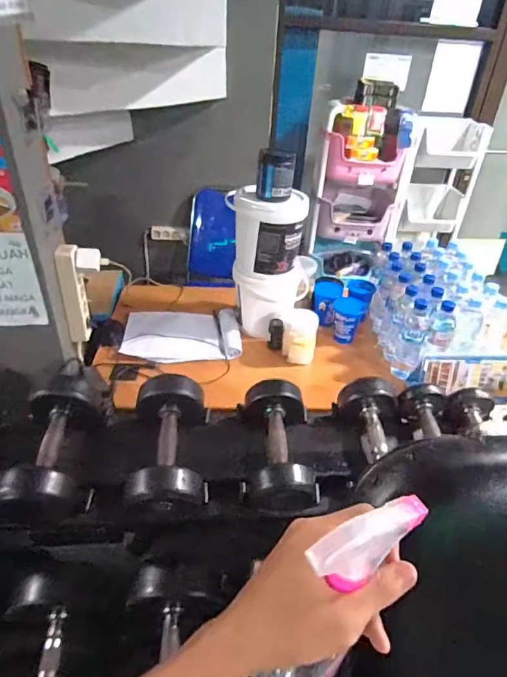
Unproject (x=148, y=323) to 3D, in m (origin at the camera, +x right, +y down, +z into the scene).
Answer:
(-0.325, -0.048, 1.398)

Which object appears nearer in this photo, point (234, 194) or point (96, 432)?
point (96, 432)

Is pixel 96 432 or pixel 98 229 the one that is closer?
pixel 96 432

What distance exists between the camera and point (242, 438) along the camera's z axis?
974 millimetres

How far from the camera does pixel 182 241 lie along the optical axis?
252.1 centimetres

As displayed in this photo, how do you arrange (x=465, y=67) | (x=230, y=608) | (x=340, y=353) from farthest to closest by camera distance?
(x=465, y=67) → (x=340, y=353) → (x=230, y=608)

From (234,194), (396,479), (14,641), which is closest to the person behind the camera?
(396,479)

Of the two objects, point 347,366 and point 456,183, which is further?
point 456,183

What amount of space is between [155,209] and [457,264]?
5.218 ft

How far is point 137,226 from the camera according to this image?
236.2cm

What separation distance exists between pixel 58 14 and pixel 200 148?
1155 mm

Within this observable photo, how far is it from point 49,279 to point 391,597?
98.6 centimetres

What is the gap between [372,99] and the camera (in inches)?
78.81

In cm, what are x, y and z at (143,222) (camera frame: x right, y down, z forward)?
(-57.9, -60.9, 236.6)

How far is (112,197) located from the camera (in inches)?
85.97

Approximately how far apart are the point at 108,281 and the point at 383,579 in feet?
5.064

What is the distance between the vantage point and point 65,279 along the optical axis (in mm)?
1091

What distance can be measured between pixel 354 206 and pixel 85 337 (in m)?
1.659

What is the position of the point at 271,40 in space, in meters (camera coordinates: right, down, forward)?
(0.082, -1.356, 2.004)

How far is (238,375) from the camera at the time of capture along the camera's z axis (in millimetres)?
1270

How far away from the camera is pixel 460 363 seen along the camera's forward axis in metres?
1.126

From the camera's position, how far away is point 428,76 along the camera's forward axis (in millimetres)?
2375

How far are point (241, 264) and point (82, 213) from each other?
47.99 inches
